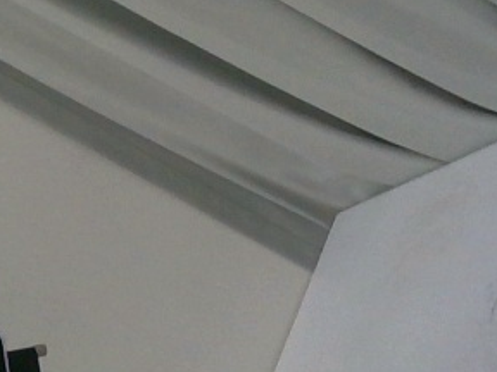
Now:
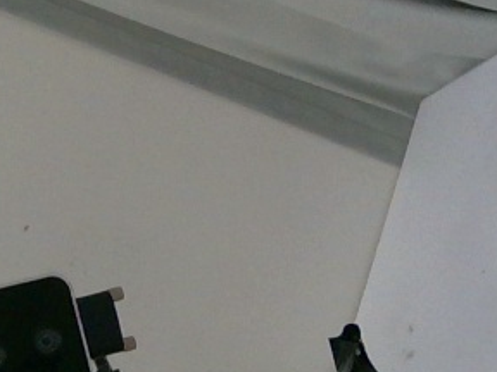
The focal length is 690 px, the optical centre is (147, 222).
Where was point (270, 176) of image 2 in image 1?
[194, 266]
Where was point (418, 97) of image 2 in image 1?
[334, 210]
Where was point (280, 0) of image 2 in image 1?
[222, 110]
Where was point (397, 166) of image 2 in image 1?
[310, 271]
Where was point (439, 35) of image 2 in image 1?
[356, 161]
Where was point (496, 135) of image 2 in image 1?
[397, 256]
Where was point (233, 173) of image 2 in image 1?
[161, 258]
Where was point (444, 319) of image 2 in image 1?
out of view
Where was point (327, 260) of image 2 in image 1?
[238, 351]
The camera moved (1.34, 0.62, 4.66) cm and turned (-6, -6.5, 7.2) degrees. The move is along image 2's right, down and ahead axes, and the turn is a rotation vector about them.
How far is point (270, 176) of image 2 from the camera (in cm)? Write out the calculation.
Same point in image 1: (194, 266)
Lens distortion: small
With the camera's turn undone = (194, 266) rotated by (6, 6.5, -7.2) degrees = (274, 183)
Parallax in y = 183 − 176 = 7 px, too small to triangulate
Depth by eye ≈ 85.7 cm
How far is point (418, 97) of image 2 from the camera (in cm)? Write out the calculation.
Same point in image 1: (334, 210)
Lens distortion: small
With the camera's turn undone = (334, 210) rotated by (6, 6.5, -7.2) degrees = (415, 106)
Parallax in y = 106 − 97 = 9 px, too small to triangulate
Depth by eye ≈ 85.2 cm
